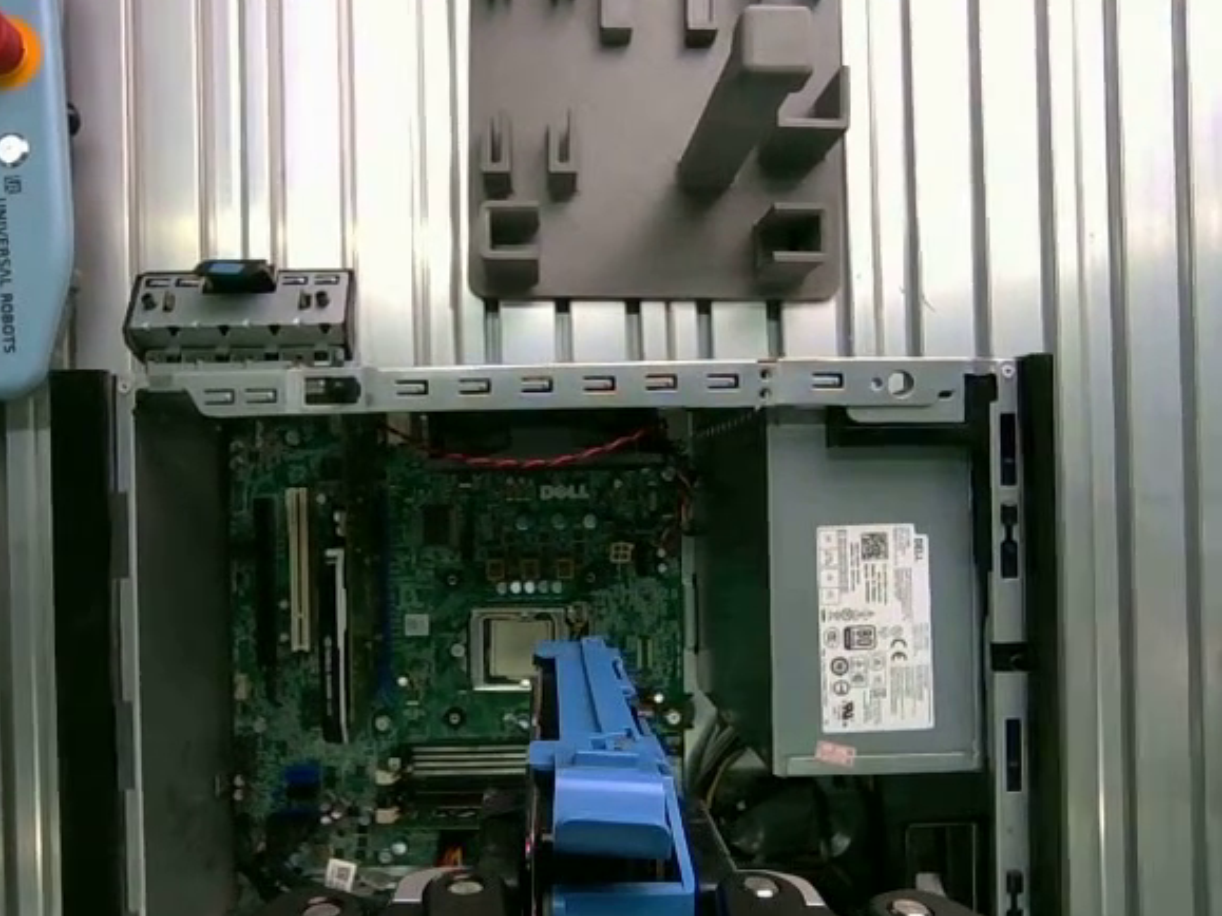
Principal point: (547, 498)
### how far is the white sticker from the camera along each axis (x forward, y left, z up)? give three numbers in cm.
(31.1, -12.0, -3.9)

